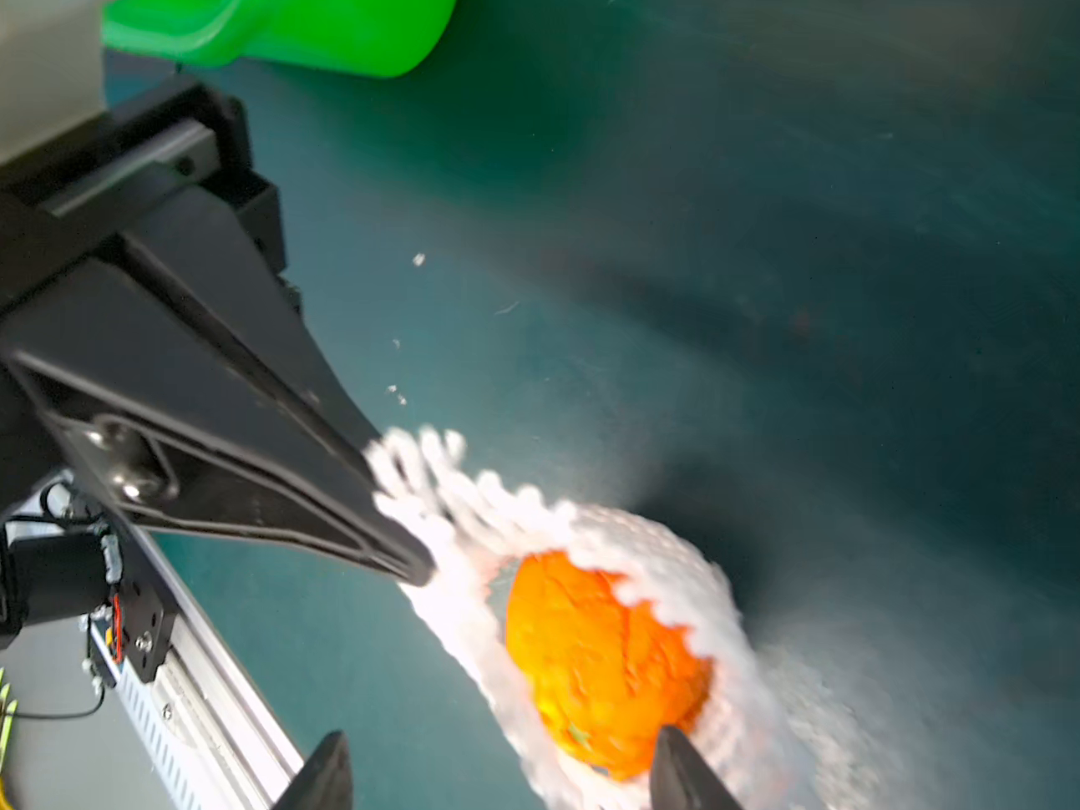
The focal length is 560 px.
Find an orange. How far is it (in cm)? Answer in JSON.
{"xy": [618, 678], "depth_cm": 13.0}
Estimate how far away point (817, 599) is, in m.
0.170
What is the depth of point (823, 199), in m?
0.170
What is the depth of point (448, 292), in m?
0.259
